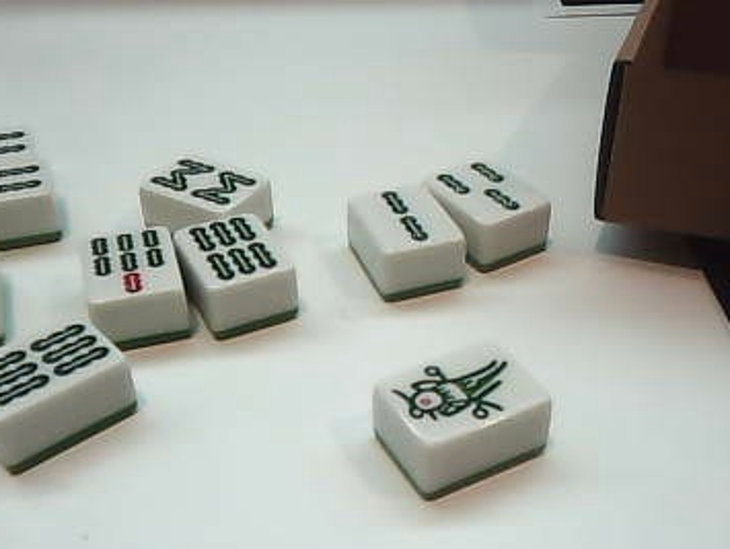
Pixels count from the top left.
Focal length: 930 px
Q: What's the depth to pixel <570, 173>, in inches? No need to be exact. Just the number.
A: 17
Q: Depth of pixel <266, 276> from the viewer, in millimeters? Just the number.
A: 320
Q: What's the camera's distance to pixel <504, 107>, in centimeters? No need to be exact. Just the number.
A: 48
